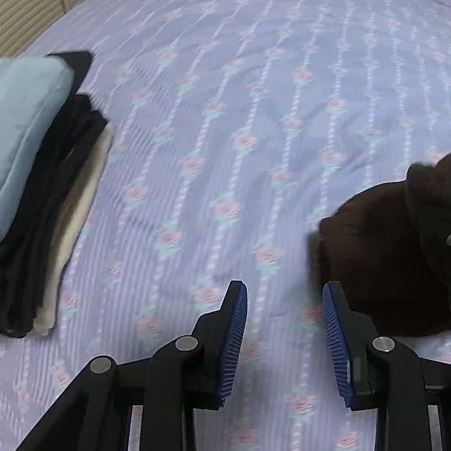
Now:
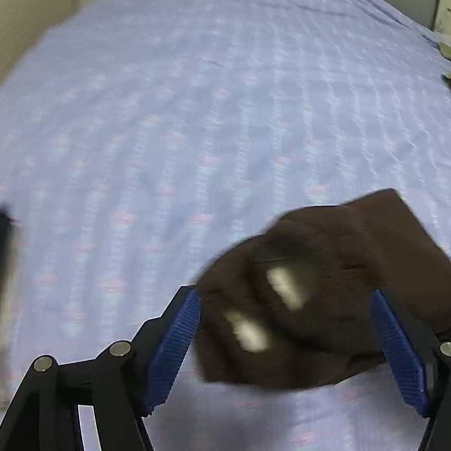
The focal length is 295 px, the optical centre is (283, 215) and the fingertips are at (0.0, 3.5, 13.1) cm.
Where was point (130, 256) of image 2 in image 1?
[252, 179]
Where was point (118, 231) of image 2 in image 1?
[239, 152]
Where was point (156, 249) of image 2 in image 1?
[284, 176]
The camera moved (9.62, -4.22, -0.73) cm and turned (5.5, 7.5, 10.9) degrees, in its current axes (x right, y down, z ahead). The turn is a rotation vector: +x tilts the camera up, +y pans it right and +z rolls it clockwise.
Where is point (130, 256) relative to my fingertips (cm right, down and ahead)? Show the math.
Same point in image 1: (252, 179)
Lens distortion: too large to triangulate
Depth ≈ 29.2 cm
Right of the camera ≈ -16.9 cm
Down from the camera ≈ 4.5 cm
Offset = (right, down, depth) - fingertips = (-16.9, 4.5, 29.2) - (0.0, 3.5, 13.1) = (-16.9, 1.0, 16.1) cm
Would the fingertips close on that exact spot? no
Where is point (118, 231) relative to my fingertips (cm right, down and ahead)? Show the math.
Same point in image 1: (239, 152)
Lens distortion: too large to triangulate
Depth ≈ 30.4 cm
Right of the camera ≈ -19.3 cm
Down from the camera ≈ 1.8 cm
Offset = (right, down, depth) - fingertips = (-19.3, 1.8, 30.4) - (0.0, 3.5, 13.1) = (-19.3, -1.7, 17.3) cm
Would the fingertips close on that exact spot? no
